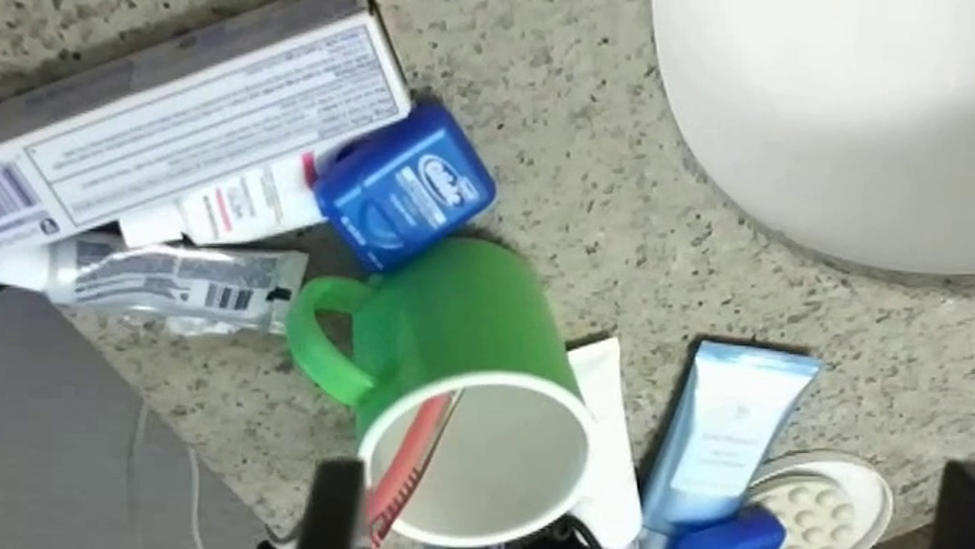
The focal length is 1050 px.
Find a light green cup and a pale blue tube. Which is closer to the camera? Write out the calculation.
Light green cup: at (450, 316), depth: about 32.1 cm
Pale blue tube: at (743, 387), depth: about 43.0 cm
Comparison: 32.1 < 43.0
Closer to the camera: light green cup
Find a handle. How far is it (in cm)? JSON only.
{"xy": [335, 294], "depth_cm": 34.2}
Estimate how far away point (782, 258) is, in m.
0.401
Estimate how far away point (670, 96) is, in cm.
35.0
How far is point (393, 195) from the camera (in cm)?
33.3
